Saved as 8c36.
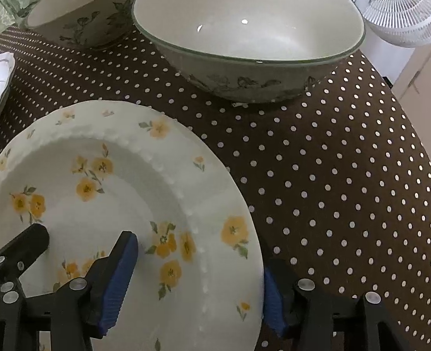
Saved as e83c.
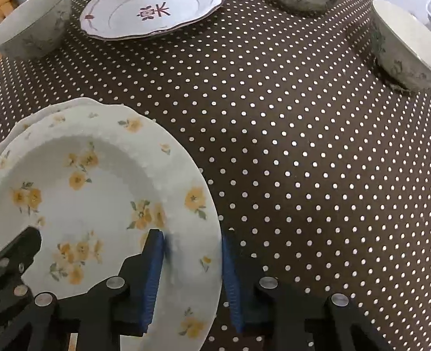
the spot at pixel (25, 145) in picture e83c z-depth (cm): 13
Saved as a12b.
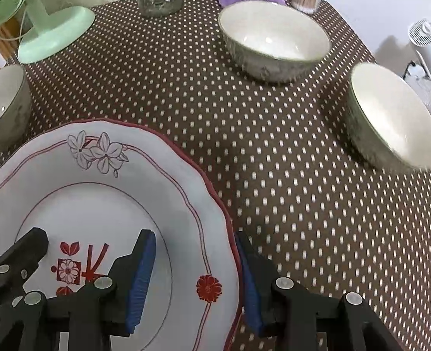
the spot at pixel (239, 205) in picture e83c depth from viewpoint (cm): 16
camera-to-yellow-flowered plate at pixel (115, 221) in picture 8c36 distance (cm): 12
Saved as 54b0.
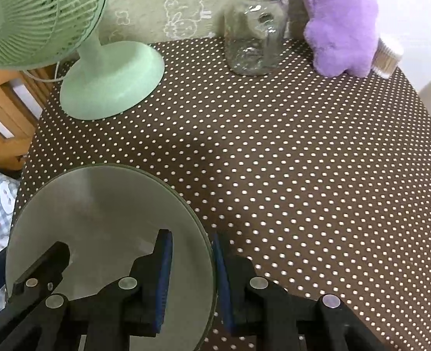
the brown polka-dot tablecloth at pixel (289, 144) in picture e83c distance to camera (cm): 18
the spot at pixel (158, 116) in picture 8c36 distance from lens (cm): 12
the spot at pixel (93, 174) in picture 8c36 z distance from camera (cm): 13
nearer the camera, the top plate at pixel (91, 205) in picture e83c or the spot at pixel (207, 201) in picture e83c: spot at pixel (207, 201) in picture e83c
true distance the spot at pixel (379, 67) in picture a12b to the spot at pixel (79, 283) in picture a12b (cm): 33
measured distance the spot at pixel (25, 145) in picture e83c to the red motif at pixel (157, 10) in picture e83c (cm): 22
